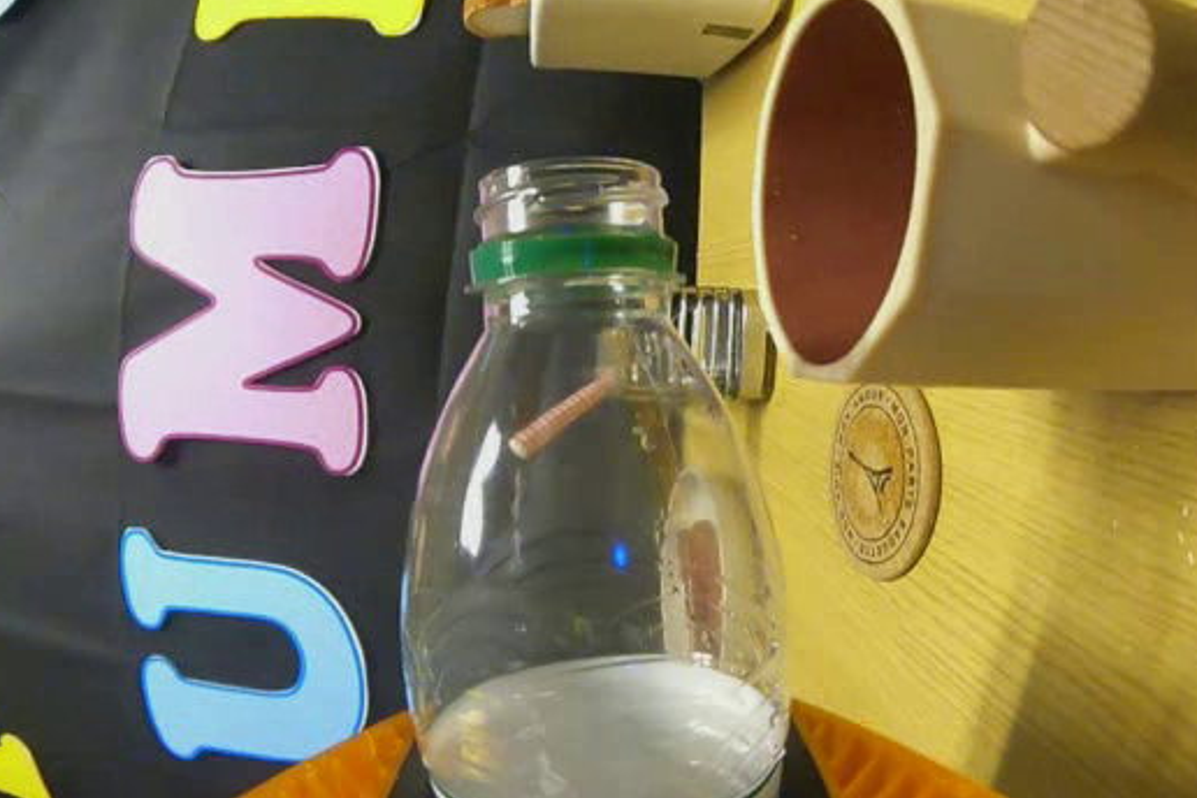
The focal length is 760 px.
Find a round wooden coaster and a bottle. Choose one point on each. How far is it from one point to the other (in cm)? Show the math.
Round wooden coaster: pixel (884, 444), depth ≈ 31.0 cm
Bottle: pixel (595, 669), depth ≈ 9.8 cm
Difference in the image plane ≈ 11.6 cm
Depth difference = 31.0 - 9.8 = 21.2 cm
Distance = √(difference in the image plane² + depth difference²) = √(11.6² + 21.2²) = 24.2 cm
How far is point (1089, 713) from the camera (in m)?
0.177
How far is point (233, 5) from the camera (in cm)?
67.7
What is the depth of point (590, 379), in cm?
10.4
